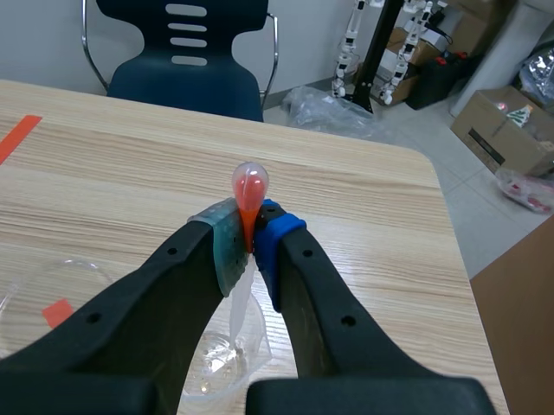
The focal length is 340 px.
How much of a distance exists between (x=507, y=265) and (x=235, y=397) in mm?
682

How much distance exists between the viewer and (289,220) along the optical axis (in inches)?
4.03

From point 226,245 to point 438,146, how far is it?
1.868 m

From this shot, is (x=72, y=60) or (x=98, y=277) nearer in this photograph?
(x=98, y=277)

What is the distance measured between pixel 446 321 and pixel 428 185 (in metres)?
0.193

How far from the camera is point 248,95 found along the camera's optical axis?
102.7cm

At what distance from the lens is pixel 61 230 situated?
0.333 metres

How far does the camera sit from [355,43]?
1565mm

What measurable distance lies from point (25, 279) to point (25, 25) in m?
0.941

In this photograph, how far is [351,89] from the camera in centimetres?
178.0

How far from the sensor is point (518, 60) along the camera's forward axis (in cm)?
171.7

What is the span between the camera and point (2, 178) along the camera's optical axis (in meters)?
0.358

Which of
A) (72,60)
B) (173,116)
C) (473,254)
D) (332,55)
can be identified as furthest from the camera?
(332,55)

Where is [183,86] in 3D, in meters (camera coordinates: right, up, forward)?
(-0.292, 0.356, 1.002)

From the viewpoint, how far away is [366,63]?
1.608 m

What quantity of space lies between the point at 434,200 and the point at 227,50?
0.859m

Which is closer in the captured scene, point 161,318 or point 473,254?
point 161,318

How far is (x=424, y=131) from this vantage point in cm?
180.7

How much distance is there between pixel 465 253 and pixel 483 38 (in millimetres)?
1250

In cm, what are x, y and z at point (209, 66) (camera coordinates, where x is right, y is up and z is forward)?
(-22.6, 43.6, 105.2)

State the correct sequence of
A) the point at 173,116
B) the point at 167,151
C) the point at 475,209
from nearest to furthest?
the point at 167,151, the point at 173,116, the point at 475,209

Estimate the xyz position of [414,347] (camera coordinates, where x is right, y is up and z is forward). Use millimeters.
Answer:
(124, -134, 316)
